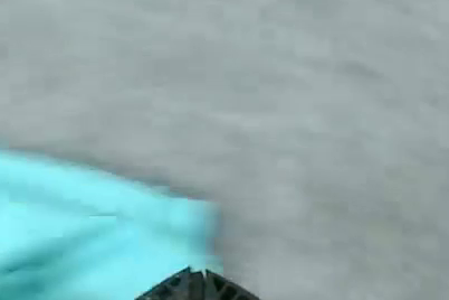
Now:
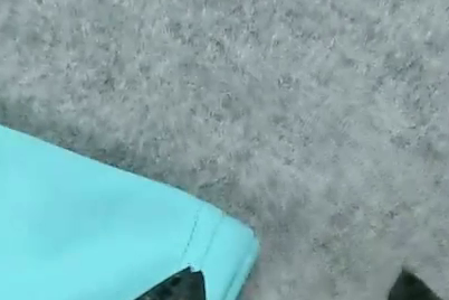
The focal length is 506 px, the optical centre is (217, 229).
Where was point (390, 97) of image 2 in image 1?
[300, 25]
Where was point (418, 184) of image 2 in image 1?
[351, 97]
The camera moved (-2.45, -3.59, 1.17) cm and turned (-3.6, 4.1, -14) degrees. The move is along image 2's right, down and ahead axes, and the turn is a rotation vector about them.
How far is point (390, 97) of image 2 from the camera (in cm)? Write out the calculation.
Match in image 1: (300, 25)
Lens distortion: small
Corrected for the turn = (300, 25) rotated by (3.6, -4.1, 14) degrees = (316, 13)
Disparity in y = 13 − 97 = -84 px
Pixels from centre = 13 − 229 = -216 px
Depth = (focal length × move down − pixels from centre × move ahead) ÷ disparity = (506 × (-3.59) − (-216) × 1.17) ÷ (-84) = (-1816.54 − (-252.72)) ÷ (-84) = -1563.82 ÷ (-84) = 18.6 cm
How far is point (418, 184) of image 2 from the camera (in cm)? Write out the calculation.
Match in image 1: (351, 97)
Lens distortion: small
Corrected for the turn = (351, 97) rotated by (3.6, -4.1, 14) degrees = (347, 98)
Disparity in y = 98 − 184 = -86 px
Pixels from centre = 98 − 229 = -131 px
Depth = (focal length × move down − pixels from centre × move ahead) ÷ disparity = (506 × (-3.59) − (-131) × 1.17) ÷ (-86) = (-1816.54 − (-153.27)) ÷ (-86) = -1663.27 ÷ (-86) = 19.3 cm
